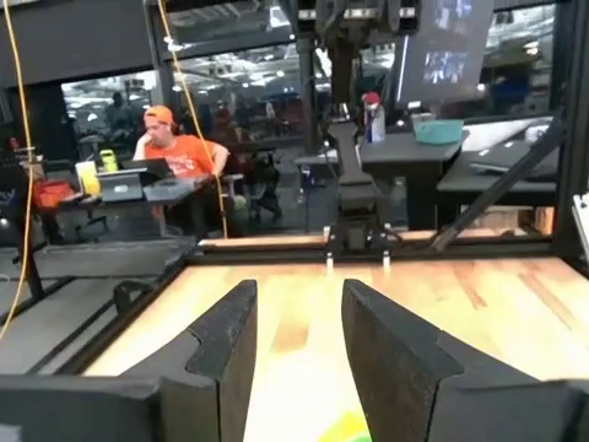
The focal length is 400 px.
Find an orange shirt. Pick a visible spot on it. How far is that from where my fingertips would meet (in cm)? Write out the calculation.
Where the fingertips would meet: at (297, 295), depth ≈ 11.0 cm
Orange shirt: at (188, 158), depth ≈ 284.0 cm
Ahead = object depth − fingertip depth = 284.0 − 11.0 = 273.0 cm
Right of the fingertips ≈ -52.8 cm
Down from the fingertips ≈ -49.5 cm
Straight-line distance = √(ahead² + right² + down²) = √(273.0² + (-52.8)² + (-49.5)²) = 282.4 cm
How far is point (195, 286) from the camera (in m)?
0.77
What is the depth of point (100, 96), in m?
3.81
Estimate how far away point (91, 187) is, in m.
2.39
